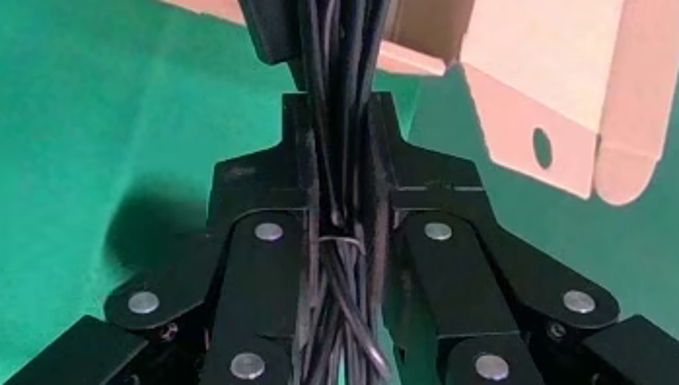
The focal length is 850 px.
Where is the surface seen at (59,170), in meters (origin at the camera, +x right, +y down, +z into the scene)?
(-0.126, -0.010, 0.376)

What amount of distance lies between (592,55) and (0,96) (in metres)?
0.333

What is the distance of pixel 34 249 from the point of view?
37.4 cm

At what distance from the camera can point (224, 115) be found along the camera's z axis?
0.415m

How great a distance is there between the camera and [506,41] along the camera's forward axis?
45.4 centimetres

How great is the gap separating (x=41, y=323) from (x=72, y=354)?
12.08 inches

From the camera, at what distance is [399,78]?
46.7 cm

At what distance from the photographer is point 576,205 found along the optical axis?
54.4 centimetres

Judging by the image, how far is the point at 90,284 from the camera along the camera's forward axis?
38.9 cm

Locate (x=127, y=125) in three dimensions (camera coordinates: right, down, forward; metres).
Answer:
(-0.099, -0.032, 0.390)

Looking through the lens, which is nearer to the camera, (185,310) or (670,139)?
(185,310)

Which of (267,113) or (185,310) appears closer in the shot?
(185,310)

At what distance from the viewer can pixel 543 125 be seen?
506 mm

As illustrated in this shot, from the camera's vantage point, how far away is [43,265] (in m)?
0.377

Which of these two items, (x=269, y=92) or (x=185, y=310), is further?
(x=269, y=92)

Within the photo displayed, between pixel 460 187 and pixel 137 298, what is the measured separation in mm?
51

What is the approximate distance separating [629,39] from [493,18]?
13.0cm
